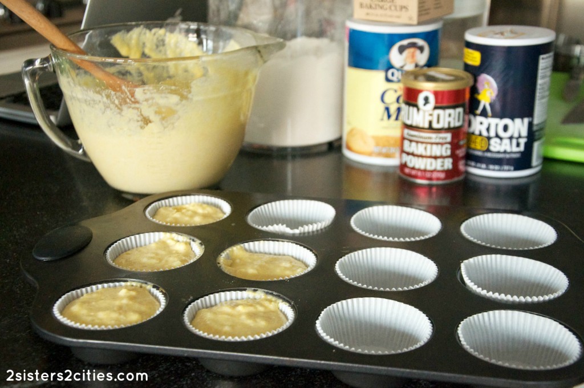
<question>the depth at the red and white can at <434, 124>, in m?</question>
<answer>approx. 0.853 m</answer>
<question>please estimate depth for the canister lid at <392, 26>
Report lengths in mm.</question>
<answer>approx. 873 mm</answer>
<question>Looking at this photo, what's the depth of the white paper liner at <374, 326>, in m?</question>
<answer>approx. 0.696 m</answer>
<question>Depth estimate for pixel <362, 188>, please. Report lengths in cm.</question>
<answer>approx. 88.8 cm</answer>
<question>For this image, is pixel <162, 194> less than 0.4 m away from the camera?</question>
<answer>nope</answer>
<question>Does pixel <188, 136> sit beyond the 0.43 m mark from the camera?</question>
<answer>yep</answer>
